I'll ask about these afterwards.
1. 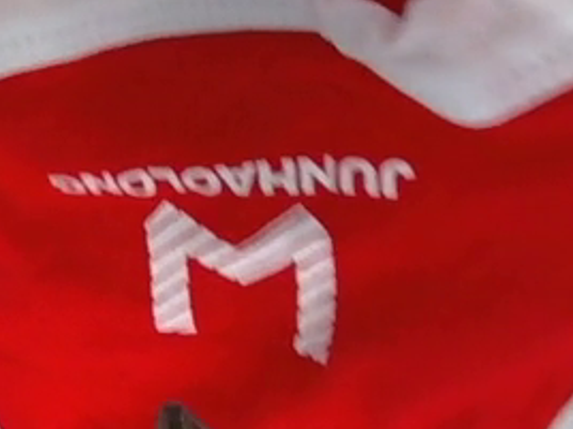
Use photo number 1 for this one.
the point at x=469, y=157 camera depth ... 15.2 cm
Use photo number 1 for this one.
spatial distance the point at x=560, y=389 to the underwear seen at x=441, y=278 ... 2.9 cm
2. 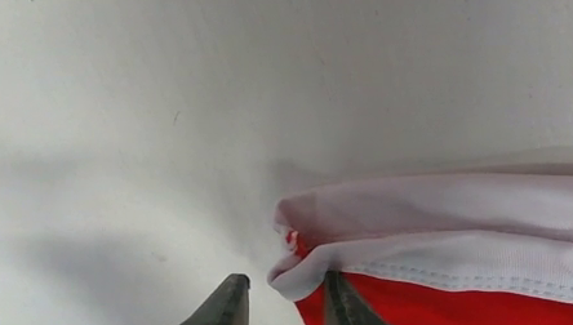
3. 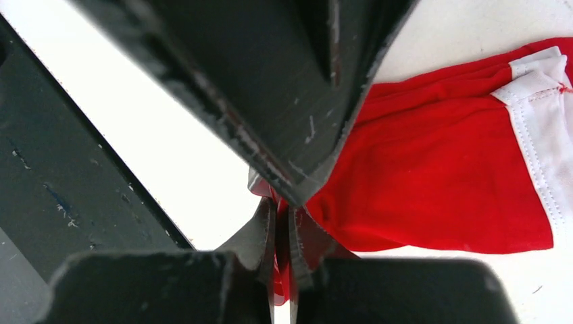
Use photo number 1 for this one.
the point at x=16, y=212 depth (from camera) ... 17.5 cm
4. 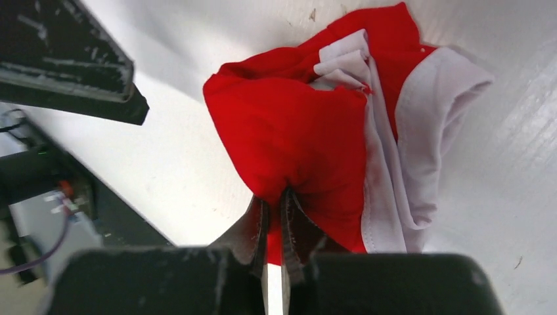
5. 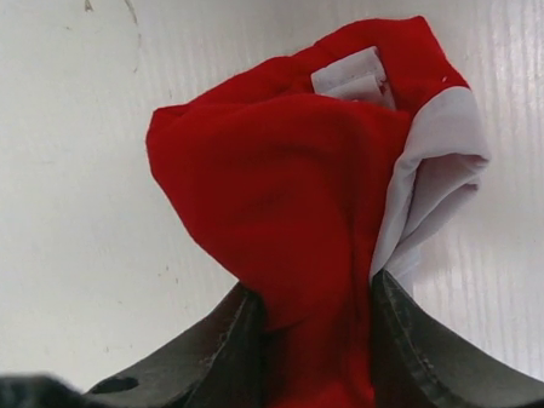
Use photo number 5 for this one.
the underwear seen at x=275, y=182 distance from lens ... 12.5 cm
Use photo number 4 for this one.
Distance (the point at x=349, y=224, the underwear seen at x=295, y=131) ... 5.3 cm
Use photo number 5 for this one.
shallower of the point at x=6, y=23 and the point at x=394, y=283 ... the point at x=394, y=283
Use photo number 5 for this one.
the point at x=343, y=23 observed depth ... 19.2 cm
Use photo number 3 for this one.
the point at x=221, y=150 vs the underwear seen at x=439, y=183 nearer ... the underwear seen at x=439, y=183
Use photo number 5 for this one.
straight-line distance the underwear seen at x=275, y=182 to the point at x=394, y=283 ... 3.8 cm
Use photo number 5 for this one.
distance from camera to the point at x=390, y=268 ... 13.9 cm
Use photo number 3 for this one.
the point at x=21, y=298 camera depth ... 27.5 cm
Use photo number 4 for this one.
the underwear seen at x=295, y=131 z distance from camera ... 11.5 cm
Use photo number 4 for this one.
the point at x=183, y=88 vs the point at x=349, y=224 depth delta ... 7.3 cm
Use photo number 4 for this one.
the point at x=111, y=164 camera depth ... 31.2 cm
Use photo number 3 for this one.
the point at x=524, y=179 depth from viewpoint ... 15.7 cm
